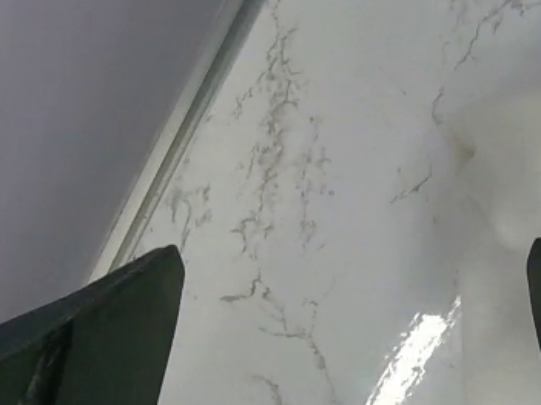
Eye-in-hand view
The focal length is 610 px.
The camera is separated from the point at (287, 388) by 27.5 centimetres.
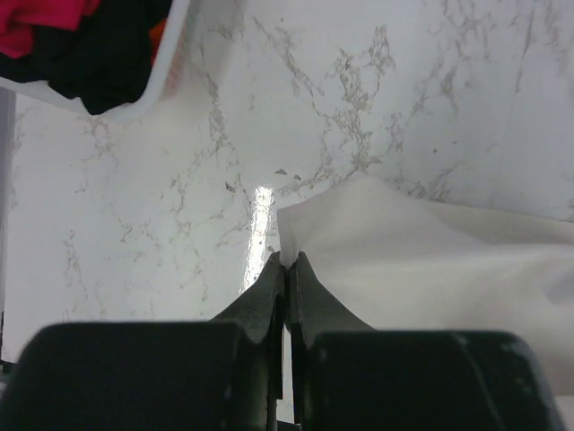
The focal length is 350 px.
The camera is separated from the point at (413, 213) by 39.2 centimetres.
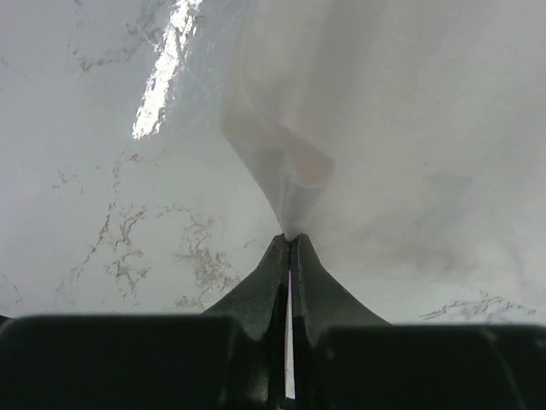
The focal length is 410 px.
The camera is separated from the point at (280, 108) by 17.4 centimetres.
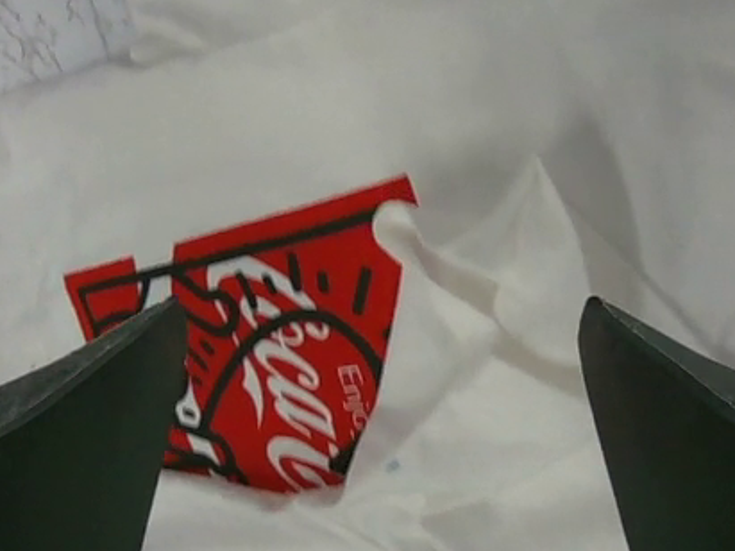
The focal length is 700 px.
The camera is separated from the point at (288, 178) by 33.1 centimetres.
